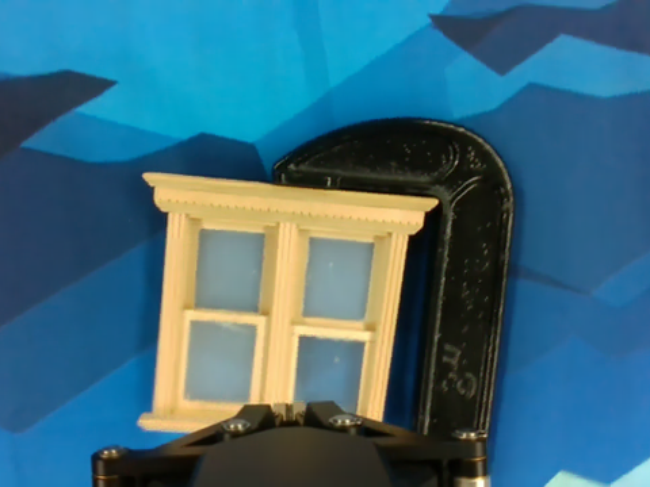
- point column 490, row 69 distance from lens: 353 mm
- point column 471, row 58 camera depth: 352 mm
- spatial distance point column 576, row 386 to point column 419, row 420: 99 mm
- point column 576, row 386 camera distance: 375 mm
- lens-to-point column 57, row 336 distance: 357 mm
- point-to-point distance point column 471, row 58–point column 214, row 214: 170 mm
